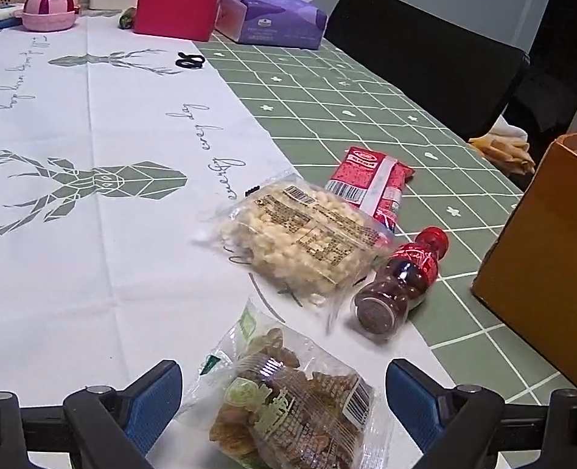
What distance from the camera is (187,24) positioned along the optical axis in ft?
1.991

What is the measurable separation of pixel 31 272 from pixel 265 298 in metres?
0.125

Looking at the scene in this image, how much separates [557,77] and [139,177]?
269.6 centimetres

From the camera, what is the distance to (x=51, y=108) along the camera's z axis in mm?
360

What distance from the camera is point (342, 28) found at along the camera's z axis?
2.687 feet

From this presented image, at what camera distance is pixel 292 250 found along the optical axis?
9.41 inches

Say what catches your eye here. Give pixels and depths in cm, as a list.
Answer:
- pink pot [50,10]: 53.7 cm
- purple tissue pack [276,19]: 64.6 cm
- small red-capped bottle [397,283]: 23.3 cm
- red packet [370,183]: 34.4 cm

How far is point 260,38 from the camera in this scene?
0.657 meters

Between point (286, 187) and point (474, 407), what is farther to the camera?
point (286, 187)

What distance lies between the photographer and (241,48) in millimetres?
632

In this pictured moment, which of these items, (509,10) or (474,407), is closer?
(474,407)

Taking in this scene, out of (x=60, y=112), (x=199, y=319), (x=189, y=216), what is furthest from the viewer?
(x=60, y=112)

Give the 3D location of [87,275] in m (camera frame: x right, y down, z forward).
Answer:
(-0.103, 0.020, 0.218)

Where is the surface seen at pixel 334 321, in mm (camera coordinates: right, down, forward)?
(24, 45, 234)

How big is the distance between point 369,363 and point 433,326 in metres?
0.054

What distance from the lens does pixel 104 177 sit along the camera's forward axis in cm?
29.1

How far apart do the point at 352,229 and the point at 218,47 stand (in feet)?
1.501

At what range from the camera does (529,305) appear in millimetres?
250
